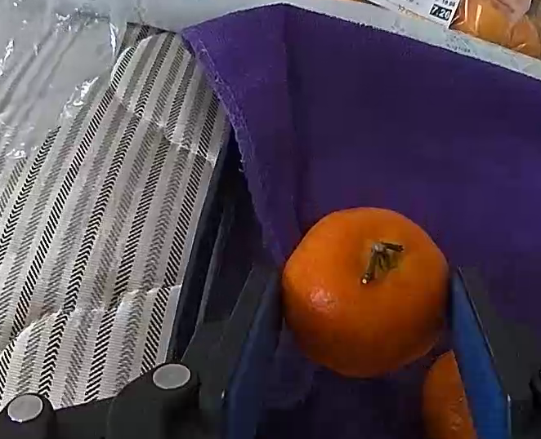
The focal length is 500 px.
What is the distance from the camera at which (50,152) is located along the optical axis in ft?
0.62

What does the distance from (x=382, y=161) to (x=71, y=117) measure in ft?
0.44

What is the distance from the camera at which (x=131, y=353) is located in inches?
6.02

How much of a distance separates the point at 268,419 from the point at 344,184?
97 mm

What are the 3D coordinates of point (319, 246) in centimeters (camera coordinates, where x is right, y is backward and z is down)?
(1.1, -11.2, 0.6)

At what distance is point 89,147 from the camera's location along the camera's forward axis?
194 mm

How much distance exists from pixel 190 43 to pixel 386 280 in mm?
124

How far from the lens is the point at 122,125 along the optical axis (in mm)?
203

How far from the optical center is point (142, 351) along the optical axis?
154mm

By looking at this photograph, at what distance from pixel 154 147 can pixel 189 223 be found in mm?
39

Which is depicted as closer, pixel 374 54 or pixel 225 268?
pixel 225 268

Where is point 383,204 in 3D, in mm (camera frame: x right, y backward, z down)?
(44, -193, -6)

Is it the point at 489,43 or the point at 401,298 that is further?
the point at 489,43

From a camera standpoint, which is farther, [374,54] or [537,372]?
[374,54]

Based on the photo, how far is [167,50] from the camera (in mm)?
232

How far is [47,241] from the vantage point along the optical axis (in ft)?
0.55

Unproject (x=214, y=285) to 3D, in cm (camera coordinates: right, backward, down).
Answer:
(-1.8, -15.5, 2.1)

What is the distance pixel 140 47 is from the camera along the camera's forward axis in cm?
23.1

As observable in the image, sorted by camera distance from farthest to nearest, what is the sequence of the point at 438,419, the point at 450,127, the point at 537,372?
the point at 450,127 → the point at 438,419 → the point at 537,372

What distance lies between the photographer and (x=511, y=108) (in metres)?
0.21

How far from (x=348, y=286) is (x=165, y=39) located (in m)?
0.18

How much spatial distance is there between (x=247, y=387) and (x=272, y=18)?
6.08 inches

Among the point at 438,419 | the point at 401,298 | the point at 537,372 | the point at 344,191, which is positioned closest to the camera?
the point at 537,372
